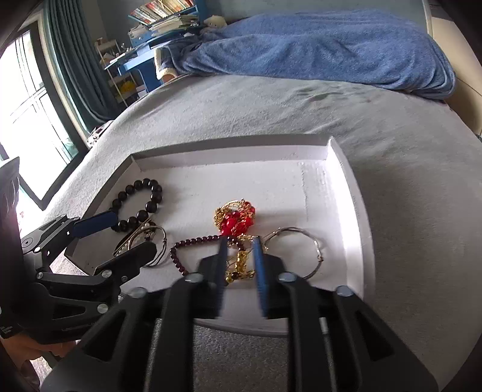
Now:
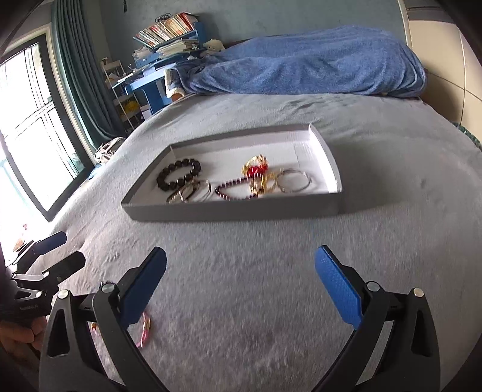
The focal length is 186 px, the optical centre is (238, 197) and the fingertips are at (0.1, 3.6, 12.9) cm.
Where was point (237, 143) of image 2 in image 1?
[218, 156]
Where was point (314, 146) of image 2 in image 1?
[334, 176]
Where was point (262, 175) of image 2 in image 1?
[241, 239]
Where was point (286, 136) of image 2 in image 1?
[292, 151]
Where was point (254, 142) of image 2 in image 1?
[242, 157]
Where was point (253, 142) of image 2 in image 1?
[241, 157]
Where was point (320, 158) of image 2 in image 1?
[342, 206]
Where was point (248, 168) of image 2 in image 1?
[223, 219]
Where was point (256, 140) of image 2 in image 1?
[245, 154]
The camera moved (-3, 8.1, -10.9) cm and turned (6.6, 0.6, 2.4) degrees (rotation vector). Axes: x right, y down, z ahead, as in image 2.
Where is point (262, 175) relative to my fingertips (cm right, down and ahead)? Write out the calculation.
In image 1: (241, 239)
Lens distortion: small
Corrected for the turn = (241, 239) rotated by (-6.6, -0.6, -2.4) degrees = (241, 262)
Parallax in y = 262 - 175 = 87 px
Pixels from centre = 262 - 197 = 65 px
Depth = (focal length * move down - pixels from centre * move ahead) / parallax = (186 * 8.1 - 65 * (-10.9)) / 87 = (1506.6 - (-708.5)) / 87 = 2215.1 / 87 = 25.5 cm
Right of the camera ~ 3.3 cm
Down from the camera ~ -3.2 cm
Offset = (right, down, depth) - fingertips = (3.3, -3.2, 25.5) - (0.1, 3.6, 12.9) = (3.2, -6.8, 12.6) cm
Between the fingers? no
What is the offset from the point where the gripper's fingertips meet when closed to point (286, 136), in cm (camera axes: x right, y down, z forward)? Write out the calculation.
In image 1: (292, 151)
Lens distortion: too large to triangulate
Depth ~ 32.5 cm
Right of the camera ~ 9.0 cm
Down from the camera ~ -11.4 cm
Offset = (right, down, depth) - fingertips = (9.0, -11.4, 32.5) - (0.1, 3.6, 12.9) = (8.9, -15.0, 19.6) cm
Between the fingers? no
